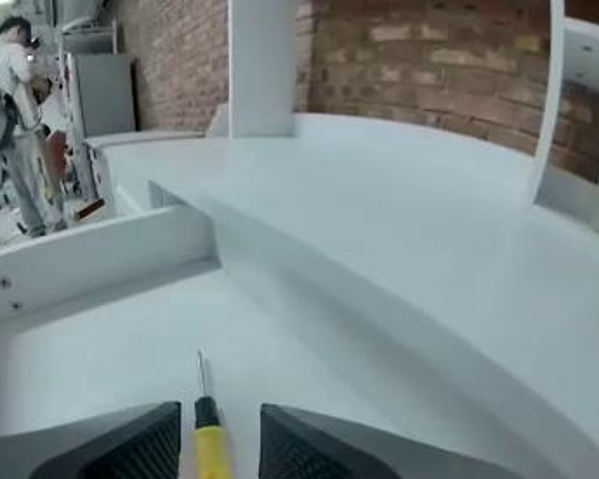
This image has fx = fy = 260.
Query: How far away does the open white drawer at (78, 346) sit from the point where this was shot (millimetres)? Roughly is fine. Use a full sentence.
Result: The distance from the camera to the open white drawer at (78, 346) comes out to 173 mm.
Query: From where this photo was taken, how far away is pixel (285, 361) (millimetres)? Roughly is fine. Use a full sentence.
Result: From the lens, pixel (285, 361) is about 216 mm away.
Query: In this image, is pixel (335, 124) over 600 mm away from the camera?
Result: Yes.
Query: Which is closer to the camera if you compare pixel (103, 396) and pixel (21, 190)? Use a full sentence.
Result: Of pixel (103, 396) and pixel (21, 190), the one in front from the camera's view is pixel (103, 396).
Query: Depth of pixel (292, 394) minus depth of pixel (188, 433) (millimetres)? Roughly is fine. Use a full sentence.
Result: The depth offset of pixel (292, 394) relative to pixel (188, 433) is 48 mm.
